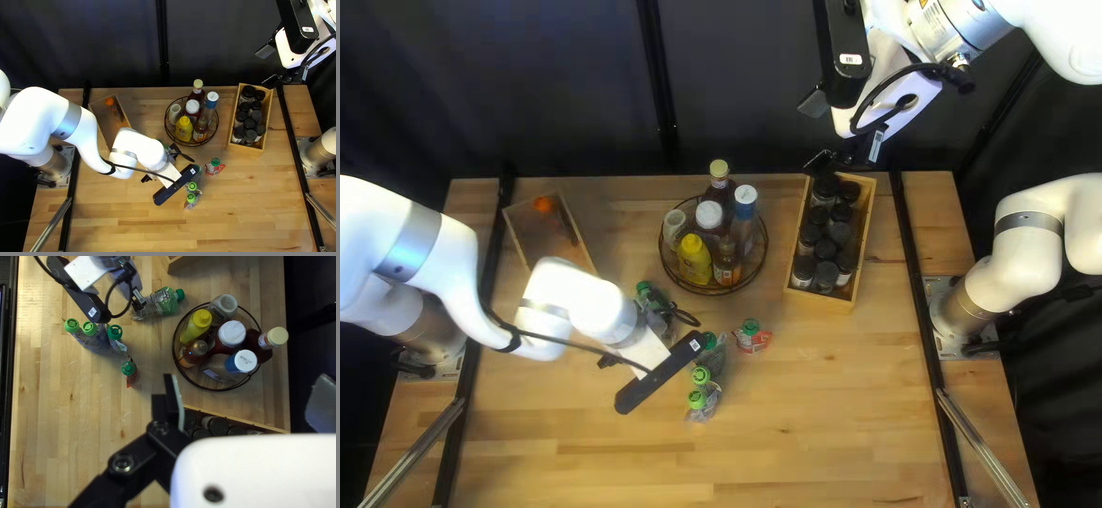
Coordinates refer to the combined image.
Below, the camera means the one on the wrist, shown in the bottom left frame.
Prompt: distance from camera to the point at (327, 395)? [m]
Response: About 0.149 m from the camera.

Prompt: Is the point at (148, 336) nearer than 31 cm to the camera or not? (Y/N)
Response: N.

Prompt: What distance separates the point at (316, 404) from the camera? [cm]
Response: Around 15.9 cm.

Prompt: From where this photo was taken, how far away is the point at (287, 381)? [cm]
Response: Around 72.0 cm.

